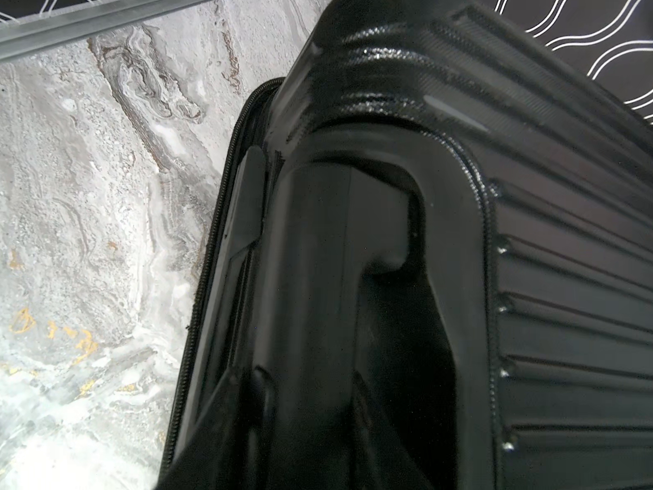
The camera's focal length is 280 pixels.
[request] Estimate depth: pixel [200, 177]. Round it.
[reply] 26 cm
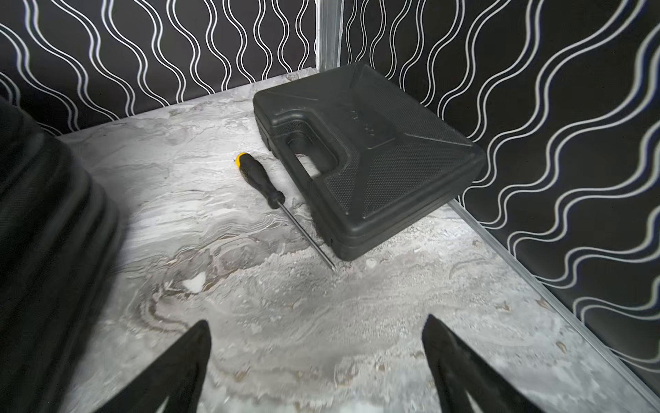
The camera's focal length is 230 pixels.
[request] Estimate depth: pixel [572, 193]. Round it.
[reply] 22 cm
